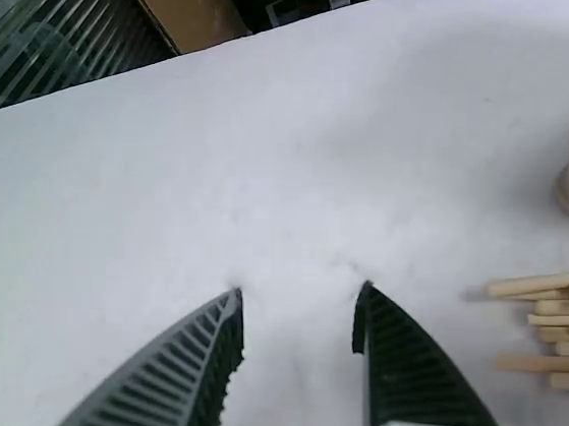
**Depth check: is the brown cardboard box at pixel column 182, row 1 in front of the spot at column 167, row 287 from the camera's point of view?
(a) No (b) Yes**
a

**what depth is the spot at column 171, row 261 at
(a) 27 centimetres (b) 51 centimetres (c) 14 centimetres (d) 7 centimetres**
a

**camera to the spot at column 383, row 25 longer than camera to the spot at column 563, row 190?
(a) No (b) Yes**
b

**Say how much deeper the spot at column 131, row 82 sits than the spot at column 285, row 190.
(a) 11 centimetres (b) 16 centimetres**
b

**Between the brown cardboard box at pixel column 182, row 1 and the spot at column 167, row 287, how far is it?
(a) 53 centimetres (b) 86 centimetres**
b

